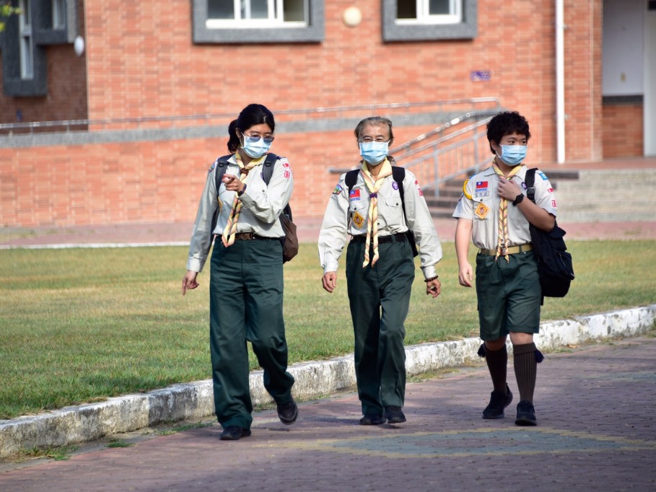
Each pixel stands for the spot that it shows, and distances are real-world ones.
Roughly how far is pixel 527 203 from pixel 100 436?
9.55 feet

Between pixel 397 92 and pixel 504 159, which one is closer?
pixel 504 159

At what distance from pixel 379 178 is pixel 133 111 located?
31992 millimetres

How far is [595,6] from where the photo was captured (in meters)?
47.6

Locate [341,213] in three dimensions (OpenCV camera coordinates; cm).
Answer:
(8, -20, 1378)

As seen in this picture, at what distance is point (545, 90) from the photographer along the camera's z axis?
48011 millimetres

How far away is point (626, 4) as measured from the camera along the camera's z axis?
4998cm

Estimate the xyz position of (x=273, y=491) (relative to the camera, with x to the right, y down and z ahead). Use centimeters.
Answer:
(-26, 116, 1076)

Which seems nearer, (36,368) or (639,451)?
(639,451)

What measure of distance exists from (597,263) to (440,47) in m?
20.5

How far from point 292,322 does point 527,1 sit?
28.4m

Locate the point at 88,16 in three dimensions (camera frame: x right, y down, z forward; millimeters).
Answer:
(-4692, -4487, 44676)

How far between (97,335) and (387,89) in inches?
1133

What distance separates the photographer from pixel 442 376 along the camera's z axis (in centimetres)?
1727

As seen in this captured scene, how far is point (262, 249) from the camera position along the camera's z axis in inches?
523

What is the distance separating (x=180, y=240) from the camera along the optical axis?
36744 millimetres

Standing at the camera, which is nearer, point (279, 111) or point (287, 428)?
point (287, 428)

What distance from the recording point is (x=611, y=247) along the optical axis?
30.5 metres

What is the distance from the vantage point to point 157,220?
44.4 meters

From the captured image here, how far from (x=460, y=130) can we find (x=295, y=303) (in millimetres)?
21100

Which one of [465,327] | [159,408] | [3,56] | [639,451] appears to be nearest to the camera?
[639,451]

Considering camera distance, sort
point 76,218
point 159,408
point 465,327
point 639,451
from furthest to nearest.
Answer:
point 76,218, point 465,327, point 159,408, point 639,451

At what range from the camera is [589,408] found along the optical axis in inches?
560
